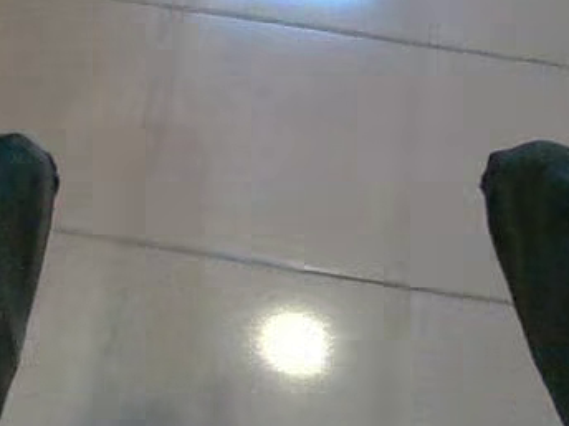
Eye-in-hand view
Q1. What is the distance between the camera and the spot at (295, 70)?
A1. 811 millimetres from the camera.

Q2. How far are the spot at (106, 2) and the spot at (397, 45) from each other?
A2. Best guess: 369 millimetres.

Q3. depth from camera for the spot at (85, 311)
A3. 711 millimetres from the camera.

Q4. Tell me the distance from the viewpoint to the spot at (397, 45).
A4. The camera is 825 millimetres from the spot at (397, 45).

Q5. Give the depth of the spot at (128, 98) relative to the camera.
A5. About 790 millimetres from the camera.

